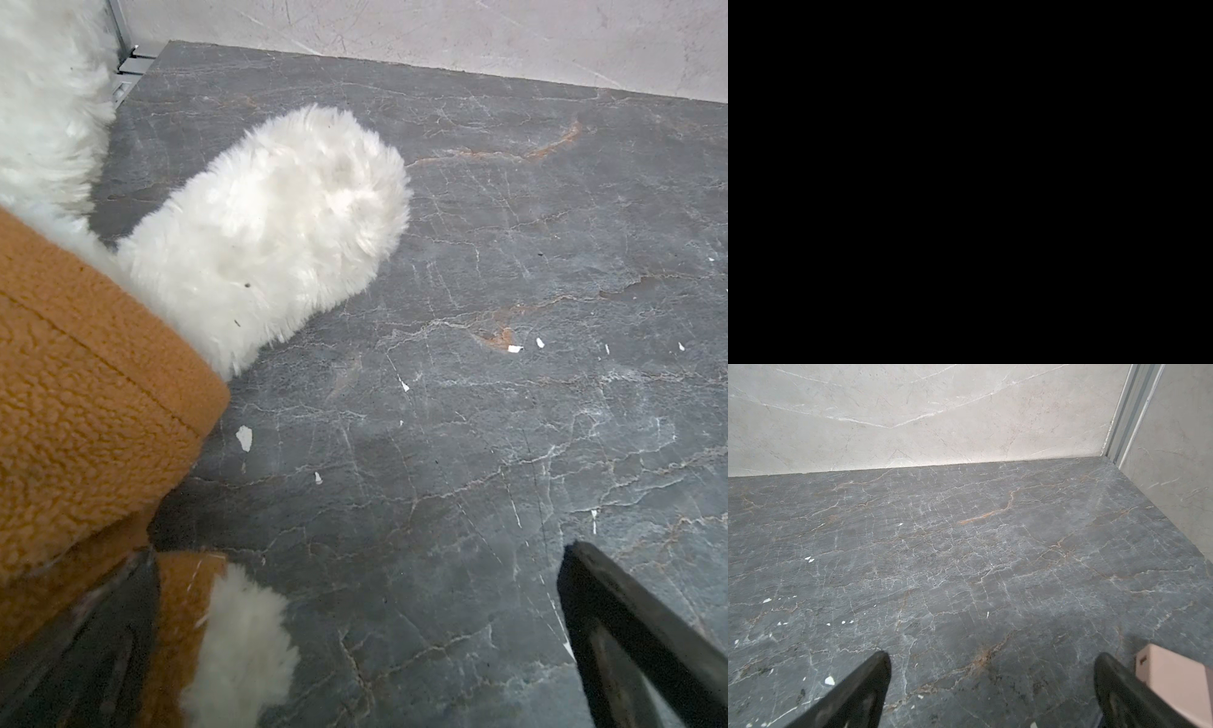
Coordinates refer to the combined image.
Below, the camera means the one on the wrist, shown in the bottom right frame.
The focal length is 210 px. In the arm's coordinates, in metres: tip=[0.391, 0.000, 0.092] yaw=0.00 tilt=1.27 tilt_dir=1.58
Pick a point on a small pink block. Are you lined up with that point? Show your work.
Small pink block: pixel (1175, 680)
Spot straight below the gripper: (992, 704)
Gap right in the image ≈ 0.120 m
Gap up in the image ≈ 0.006 m
Image right, in the arm's axes = (cos(yaw), sin(yaw)) = (cos(0.00), sin(0.00)) = (1.000, 0.000)
Image up, in the arm's axes = (-sin(yaw), cos(yaw)) = (0.000, 1.000)
Move = gap right * image right + gap up * image up = 0.120 * (1.000, 0.000) + 0.006 * (0.000, 1.000) = (0.120, 0.006) m
Target = tip + move = (0.391, 0.000) + (0.120, 0.006) = (0.511, 0.006) m
Distance to move = sqrt(0.120^2 + 0.006^2) = 0.120 m
Lined up (within 0.02 m)? 0.120 >= 0.02, so no
